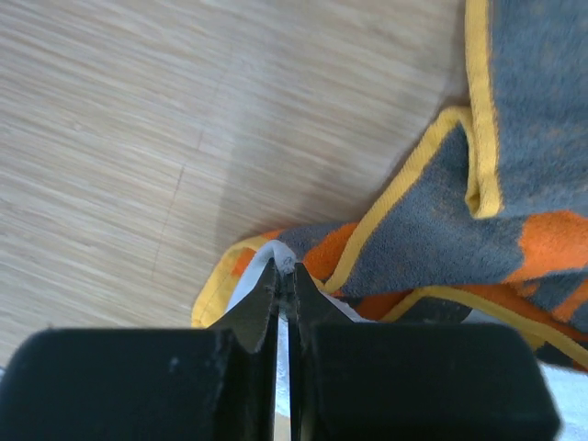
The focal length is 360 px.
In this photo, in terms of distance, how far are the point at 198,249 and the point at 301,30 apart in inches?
5.63

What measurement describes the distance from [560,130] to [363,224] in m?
0.090

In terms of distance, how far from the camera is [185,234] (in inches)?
8.96

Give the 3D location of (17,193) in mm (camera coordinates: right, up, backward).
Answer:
(-185, 19, -238)

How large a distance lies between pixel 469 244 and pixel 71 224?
247 millimetres

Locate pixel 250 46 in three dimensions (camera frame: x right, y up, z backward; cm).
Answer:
(-2.0, 7.7, -15.8)

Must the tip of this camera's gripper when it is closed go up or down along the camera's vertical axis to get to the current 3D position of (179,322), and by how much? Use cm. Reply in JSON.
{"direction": "down", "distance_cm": 6.0}

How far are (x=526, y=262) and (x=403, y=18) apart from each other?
120 millimetres

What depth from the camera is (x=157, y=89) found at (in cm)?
17.8

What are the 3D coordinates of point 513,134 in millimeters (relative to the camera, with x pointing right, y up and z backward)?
(85, 34, -139)

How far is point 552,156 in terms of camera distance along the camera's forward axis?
14.1cm

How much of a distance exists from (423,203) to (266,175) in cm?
8.0

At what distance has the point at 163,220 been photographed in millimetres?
224

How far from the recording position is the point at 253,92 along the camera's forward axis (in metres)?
0.169

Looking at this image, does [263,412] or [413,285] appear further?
[413,285]

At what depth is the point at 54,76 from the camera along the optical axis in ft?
0.607

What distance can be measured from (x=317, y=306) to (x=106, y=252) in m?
0.211

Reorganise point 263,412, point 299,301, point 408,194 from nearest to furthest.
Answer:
1. point 263,412
2. point 299,301
3. point 408,194

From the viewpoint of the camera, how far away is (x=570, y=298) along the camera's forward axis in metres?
0.183

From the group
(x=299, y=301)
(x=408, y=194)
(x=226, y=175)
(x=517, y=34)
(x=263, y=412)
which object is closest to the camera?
(x=263, y=412)

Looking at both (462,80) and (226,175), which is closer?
(462,80)

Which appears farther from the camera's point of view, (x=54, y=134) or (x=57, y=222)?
(x=57, y=222)

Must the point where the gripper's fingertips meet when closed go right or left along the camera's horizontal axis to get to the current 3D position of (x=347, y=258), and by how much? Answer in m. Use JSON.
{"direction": "right", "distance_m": 0.031}

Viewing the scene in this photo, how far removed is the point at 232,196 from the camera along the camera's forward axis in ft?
0.669

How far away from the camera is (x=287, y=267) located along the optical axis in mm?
131

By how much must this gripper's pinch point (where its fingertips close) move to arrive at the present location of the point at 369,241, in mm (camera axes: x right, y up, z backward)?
(41, 9, -33)

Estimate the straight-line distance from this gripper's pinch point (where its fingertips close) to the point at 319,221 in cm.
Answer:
5.8
